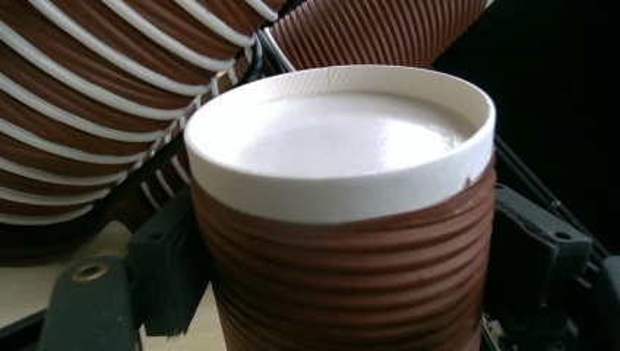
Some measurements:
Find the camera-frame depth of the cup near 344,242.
I'd estimate 5.5 centimetres.
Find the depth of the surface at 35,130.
I'd estimate 10.7 centimetres.
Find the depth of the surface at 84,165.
I'd estimate 12.5 centimetres.
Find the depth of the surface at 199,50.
I'd estimate 11.1 centimetres.
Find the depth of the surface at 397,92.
I'd estimate 10.4 centimetres.
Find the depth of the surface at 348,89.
I'd estimate 11.2 centimetres.
